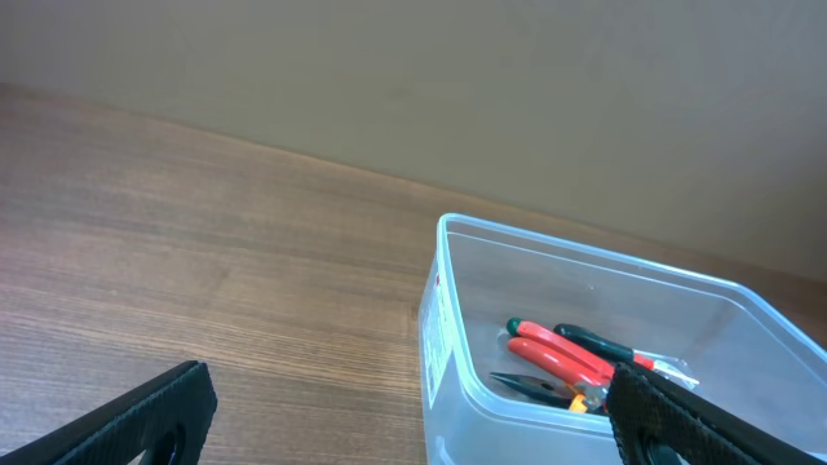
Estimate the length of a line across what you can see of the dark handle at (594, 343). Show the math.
Physical span: about 7.3 cm
Opposite edges: (555, 327), (632, 360)
Span in the image = sqrt((632 - 555)^2 + (360 - 327)^2) = 84 px
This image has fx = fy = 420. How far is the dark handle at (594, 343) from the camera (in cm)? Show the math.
Distance from the camera = focal length * physical span / span in the image = 420 * 7.3 / 84 = 36.5 cm
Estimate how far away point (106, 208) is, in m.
0.38
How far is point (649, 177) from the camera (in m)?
0.64
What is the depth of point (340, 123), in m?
0.58
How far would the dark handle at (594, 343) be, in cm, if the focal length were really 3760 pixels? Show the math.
Distance from the camera = focal length * physical span / span in the image = 3760 * 7.3 / 84 = 326.8 cm
